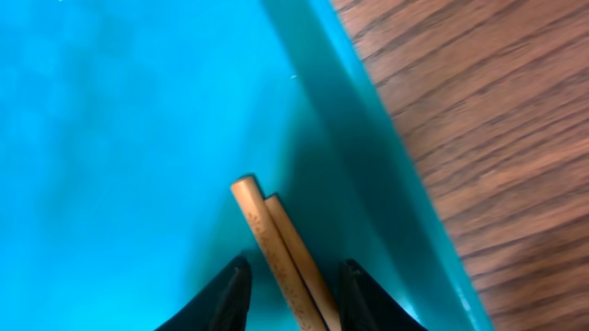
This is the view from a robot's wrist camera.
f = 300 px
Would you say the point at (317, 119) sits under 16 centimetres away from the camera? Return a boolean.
true
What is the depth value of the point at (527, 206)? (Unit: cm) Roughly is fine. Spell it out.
nine centimetres
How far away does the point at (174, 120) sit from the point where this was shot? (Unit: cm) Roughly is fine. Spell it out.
ten centimetres
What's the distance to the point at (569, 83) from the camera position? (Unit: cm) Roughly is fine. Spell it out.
nine centimetres
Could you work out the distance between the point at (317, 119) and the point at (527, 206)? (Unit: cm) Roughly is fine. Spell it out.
seven centimetres
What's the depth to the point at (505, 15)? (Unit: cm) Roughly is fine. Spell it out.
nine centimetres
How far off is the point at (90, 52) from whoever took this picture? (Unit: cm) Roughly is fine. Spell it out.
ten centimetres
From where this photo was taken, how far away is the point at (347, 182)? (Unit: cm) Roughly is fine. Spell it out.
nine centimetres
